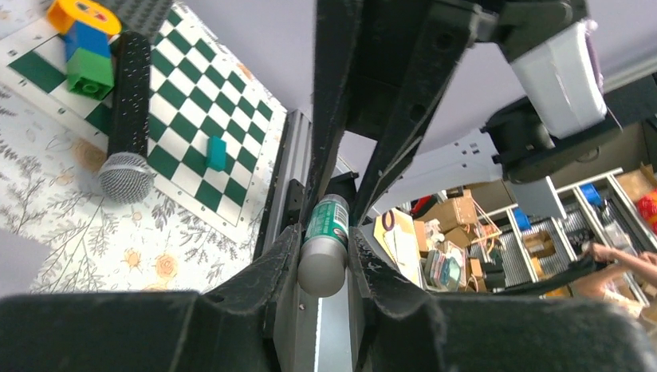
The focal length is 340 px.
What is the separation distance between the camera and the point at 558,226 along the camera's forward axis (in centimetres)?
379.5

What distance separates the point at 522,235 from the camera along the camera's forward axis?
398.4 cm

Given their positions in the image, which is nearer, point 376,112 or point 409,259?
point 376,112

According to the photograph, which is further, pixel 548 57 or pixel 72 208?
pixel 72 208

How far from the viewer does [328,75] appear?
0.549ft

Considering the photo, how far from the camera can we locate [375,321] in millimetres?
65

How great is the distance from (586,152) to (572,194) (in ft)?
14.02

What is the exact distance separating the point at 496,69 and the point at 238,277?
29.35 inches

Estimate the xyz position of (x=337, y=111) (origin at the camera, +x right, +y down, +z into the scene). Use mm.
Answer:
(5, -37, 173)

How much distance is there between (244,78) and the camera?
2.173 feet

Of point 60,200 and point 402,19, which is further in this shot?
point 60,200

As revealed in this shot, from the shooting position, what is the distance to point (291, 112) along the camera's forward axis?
0.79m

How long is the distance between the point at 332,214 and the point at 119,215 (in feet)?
0.99

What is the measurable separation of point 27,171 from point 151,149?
13.2 cm

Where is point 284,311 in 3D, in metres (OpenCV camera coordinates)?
(-0.011, 0.032, 0.086)

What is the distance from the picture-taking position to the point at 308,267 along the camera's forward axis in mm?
120

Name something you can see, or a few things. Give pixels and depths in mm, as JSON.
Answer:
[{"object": "glue stick", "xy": [324, 244], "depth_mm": 125}]

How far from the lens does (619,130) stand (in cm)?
37.0
